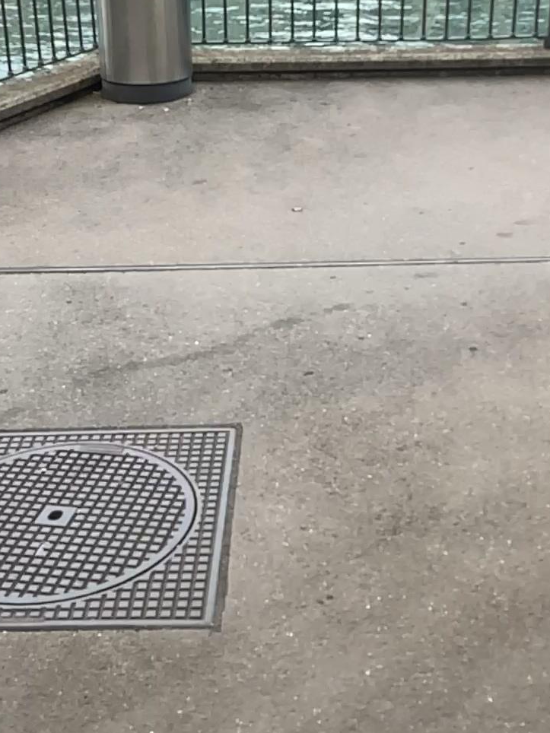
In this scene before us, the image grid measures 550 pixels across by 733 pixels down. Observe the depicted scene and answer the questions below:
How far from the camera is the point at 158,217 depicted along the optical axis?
185 inches

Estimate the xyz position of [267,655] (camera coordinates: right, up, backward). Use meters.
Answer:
(-0.02, -0.56, -2.43)

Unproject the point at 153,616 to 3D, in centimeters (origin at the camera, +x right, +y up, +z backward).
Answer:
(-25, -51, -256)

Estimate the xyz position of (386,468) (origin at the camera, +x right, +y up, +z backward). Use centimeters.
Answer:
(27, -25, -302)

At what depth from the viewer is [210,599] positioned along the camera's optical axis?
102 inches

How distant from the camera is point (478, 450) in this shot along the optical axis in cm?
307

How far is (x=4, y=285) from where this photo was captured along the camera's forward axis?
4127 millimetres

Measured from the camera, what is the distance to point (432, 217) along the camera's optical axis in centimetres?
459

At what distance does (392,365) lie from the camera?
3.50 metres

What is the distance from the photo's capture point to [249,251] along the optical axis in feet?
14.2

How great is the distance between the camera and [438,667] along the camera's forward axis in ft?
7.77

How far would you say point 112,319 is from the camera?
3855mm
